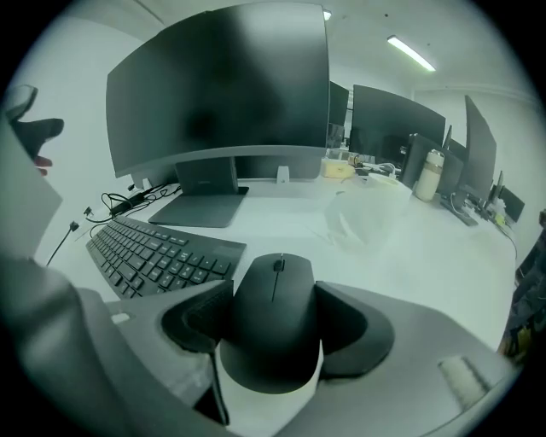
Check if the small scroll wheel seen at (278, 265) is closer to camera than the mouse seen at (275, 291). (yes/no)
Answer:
No.
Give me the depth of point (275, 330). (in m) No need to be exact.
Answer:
0.07 m.
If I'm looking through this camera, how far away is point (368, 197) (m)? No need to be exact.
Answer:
0.16 m.
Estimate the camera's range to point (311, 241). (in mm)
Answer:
193 mm.
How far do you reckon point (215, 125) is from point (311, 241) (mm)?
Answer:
246 mm.
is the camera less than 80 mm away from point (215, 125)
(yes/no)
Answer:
No.
